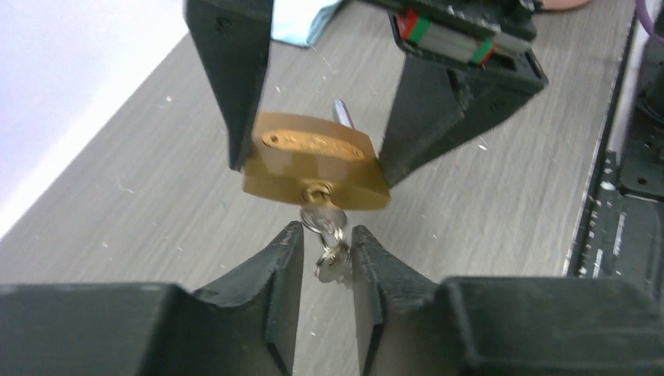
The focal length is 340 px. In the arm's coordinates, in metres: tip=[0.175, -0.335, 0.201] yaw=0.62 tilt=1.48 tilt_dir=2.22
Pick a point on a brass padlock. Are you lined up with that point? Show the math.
Brass padlock: pixel (312, 166)
Where the gripper would land if lowered straight down: (326, 230)
Error right in the picture: about 0.000 m
Error up in the picture: about 0.021 m
Picture right, in the arm's axes = (cos(yaw), sin(yaw)) = (cos(0.62), sin(0.62)) = (0.814, 0.581)
Picture up, in the arm's axes = (-sin(yaw), cos(yaw)) = (-0.581, 0.814)
Move = error right * picture right + error up * picture up = 0.000 * (0.814, 0.581) + 0.021 * (-0.581, 0.814) = (-0.012, 0.017) m
New position = tip + move = (0.175, -0.335) + (-0.012, 0.017) = (0.163, -0.318) m
Distance to move = sqrt((-0.012)^2 + 0.017^2) = 0.021 m
Lined up (within 0.02 m)? 0.021 >= 0.02, so no
